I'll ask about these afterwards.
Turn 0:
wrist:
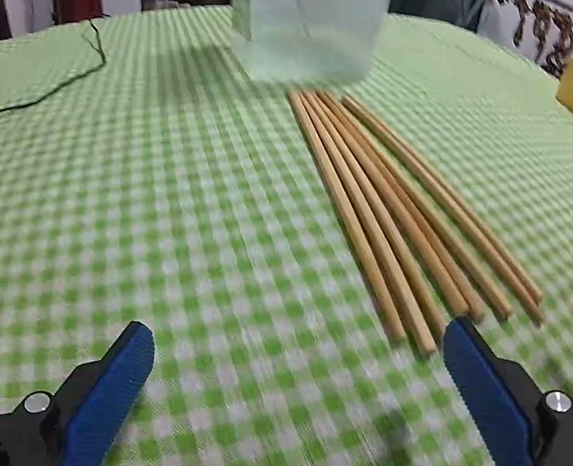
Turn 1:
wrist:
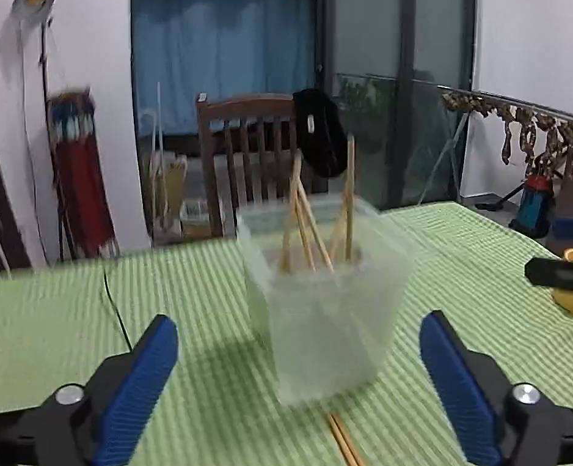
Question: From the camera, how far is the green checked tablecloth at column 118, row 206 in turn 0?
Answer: about 190 mm

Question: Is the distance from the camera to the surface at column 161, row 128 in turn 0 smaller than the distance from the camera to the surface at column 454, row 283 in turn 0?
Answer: no

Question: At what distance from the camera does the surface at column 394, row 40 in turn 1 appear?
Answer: about 2158 mm

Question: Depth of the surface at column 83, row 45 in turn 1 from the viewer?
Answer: about 1413 mm

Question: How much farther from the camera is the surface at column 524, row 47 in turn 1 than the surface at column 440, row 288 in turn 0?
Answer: 1958 mm

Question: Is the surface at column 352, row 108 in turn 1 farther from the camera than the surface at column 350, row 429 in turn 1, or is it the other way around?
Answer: the surface at column 352, row 108 in turn 1

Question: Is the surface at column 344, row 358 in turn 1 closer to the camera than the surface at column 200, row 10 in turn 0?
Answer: yes

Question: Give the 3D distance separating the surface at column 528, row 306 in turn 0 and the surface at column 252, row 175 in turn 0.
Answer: about 171 mm

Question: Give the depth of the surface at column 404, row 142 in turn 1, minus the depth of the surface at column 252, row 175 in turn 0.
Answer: 2299 mm

